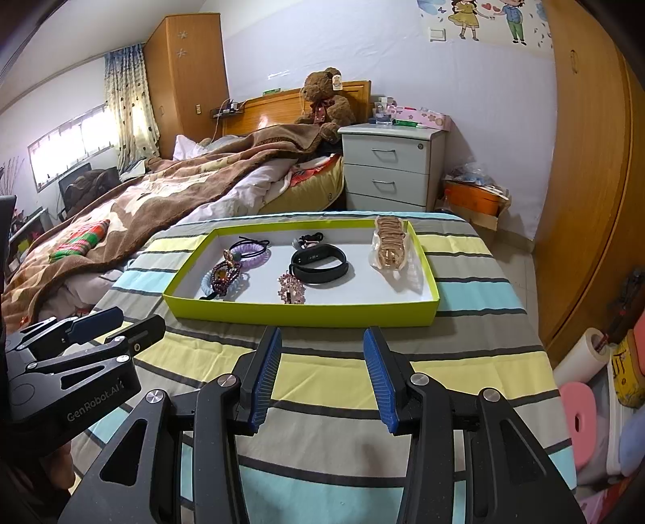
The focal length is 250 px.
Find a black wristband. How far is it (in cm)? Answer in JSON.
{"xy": [307, 275], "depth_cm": 26.4}
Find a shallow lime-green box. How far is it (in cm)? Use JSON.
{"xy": [397, 308], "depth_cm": 20.0}
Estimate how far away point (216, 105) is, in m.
1.76
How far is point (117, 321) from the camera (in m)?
0.15
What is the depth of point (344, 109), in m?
1.02
